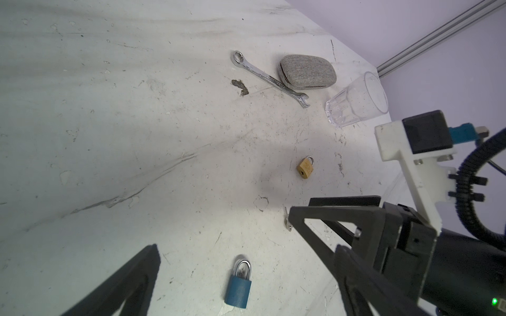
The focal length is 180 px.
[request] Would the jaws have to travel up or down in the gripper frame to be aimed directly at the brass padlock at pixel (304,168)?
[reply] down
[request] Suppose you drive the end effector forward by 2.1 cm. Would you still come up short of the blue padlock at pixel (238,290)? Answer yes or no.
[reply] yes
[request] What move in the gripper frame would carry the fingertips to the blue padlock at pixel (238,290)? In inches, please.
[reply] left 0.4 in, down 4.6 in, forward 1.9 in
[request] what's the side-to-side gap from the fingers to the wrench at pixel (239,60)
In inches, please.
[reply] left 0.4 in
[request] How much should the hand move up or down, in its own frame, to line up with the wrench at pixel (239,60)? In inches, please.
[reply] up 3.4 in
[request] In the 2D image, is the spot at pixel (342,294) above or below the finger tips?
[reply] below
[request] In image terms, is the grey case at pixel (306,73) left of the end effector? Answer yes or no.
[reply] no
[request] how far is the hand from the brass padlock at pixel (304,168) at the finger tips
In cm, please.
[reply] 22.3 cm
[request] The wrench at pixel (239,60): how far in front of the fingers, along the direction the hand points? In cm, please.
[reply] 26.4 cm
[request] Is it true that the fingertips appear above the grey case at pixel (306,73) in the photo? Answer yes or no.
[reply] no
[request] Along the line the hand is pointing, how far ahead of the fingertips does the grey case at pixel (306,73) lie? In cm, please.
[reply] 29.2 cm
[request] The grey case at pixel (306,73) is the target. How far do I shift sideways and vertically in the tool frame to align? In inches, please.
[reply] right 4.4 in, up 2.7 in
